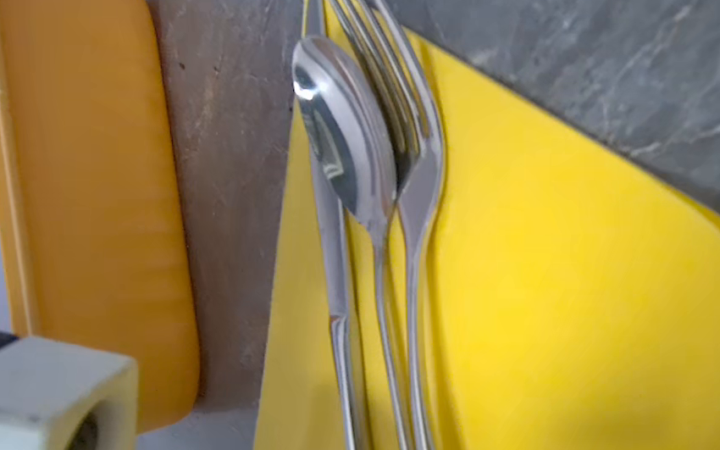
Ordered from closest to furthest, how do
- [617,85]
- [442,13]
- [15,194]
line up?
1. [617,85]
2. [442,13]
3. [15,194]

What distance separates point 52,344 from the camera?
0.134 metres

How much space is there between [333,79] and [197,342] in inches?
8.11

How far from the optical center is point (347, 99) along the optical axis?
5.91 inches

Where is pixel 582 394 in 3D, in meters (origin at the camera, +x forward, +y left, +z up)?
(0.096, -0.040, -0.029)

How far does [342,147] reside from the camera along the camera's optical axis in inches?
5.99

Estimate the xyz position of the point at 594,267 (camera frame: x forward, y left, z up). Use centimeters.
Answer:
(9.5, -4.1, -0.6)

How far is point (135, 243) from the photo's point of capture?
0.312m

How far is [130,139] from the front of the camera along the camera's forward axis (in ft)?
1.052

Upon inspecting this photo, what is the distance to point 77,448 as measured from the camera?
0.120 meters

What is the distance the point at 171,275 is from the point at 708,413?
0.283 m

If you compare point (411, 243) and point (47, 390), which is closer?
point (47, 390)

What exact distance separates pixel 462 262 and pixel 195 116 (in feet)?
0.668

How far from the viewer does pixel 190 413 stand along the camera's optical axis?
35.3 centimetres

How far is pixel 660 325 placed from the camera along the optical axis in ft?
0.269

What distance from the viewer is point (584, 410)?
0.095 metres

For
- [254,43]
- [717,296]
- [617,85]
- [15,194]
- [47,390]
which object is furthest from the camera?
[15,194]

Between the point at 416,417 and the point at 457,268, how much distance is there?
0.041 meters

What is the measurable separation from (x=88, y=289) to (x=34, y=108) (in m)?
0.072

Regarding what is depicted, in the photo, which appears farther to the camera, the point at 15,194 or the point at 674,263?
the point at 15,194

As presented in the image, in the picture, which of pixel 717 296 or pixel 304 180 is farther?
pixel 304 180

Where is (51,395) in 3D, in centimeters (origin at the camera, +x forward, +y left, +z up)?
(11.4, 5.0, -2.8)
